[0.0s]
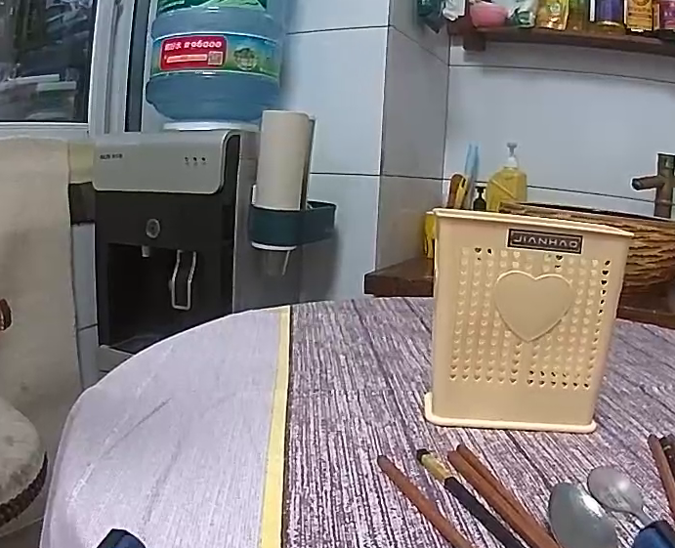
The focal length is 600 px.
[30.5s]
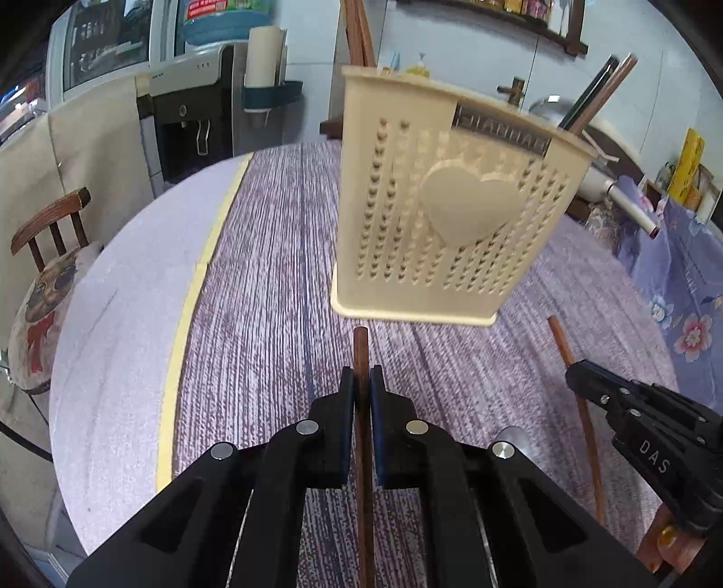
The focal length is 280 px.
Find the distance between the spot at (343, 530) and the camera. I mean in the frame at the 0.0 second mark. 0.288 metres
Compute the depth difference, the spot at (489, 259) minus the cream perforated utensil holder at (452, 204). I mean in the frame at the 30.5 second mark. 0.031 metres
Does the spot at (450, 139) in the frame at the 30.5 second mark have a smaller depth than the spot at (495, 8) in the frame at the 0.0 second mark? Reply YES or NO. YES
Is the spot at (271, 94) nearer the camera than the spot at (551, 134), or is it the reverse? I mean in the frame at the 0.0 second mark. The spot at (271, 94)
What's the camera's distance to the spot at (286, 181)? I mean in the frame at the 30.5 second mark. 0.334 metres
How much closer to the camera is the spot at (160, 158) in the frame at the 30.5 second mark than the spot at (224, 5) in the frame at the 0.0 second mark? 0.370 metres
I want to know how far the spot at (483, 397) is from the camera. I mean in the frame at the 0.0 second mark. 0.422 metres
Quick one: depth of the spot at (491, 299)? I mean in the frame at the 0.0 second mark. 0.407 metres
